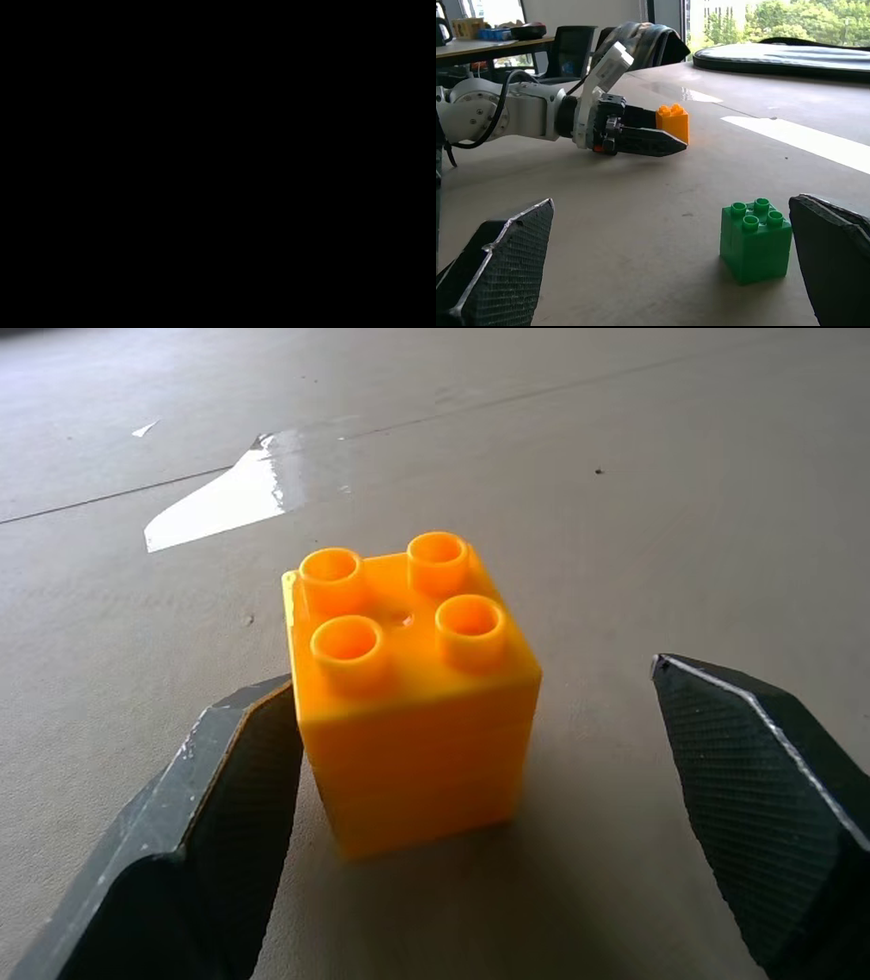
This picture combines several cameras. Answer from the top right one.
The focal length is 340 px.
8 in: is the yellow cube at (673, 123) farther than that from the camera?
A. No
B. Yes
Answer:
B
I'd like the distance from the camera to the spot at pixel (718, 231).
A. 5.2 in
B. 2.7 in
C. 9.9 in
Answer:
C
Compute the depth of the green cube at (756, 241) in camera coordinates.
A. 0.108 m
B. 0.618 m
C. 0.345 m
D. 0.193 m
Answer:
D
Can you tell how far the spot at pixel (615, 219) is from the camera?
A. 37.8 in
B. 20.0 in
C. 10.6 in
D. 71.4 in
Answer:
C
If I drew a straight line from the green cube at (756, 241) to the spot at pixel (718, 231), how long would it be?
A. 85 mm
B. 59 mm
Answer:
B
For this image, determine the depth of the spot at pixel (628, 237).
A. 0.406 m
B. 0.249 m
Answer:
B
